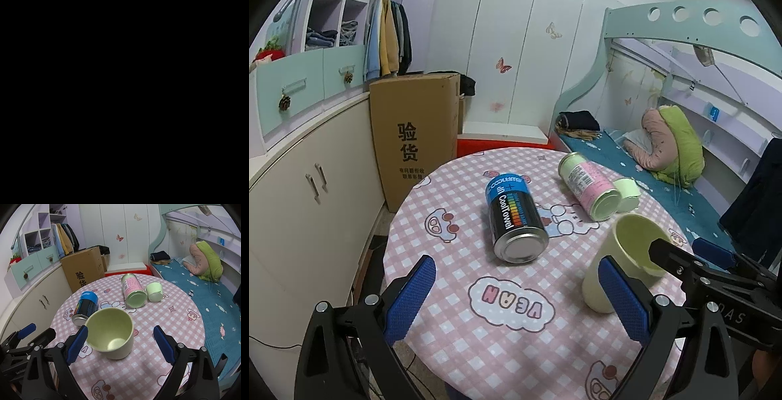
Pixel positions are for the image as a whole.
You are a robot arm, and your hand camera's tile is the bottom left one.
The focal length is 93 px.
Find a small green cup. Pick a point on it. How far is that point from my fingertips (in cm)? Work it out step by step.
Where the fingertips would meet: at (121, 326), depth: about 12.9 cm
Small green cup: at (154, 293), depth: about 28.2 cm
Forward = object depth - fingertip depth = 28.2 - 12.9 = 15.3 cm
Right of the fingertips: about 10.7 cm
Down from the fingertips: about -6.2 cm
Distance = sqrt(forward^2 + right^2 + down^2) = sqrt(15.3^2 + 10.7^2 + (-6.2)^2) = 19.7 cm
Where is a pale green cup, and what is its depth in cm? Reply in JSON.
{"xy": [111, 333], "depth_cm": 19.9}
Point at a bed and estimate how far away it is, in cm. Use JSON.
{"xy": [196, 282], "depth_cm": 88.2}
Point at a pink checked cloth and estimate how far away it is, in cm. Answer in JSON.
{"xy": [165, 312], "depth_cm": 27.1}
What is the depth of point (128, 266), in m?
1.486
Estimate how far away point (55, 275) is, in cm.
85.5
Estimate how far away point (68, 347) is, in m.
0.067
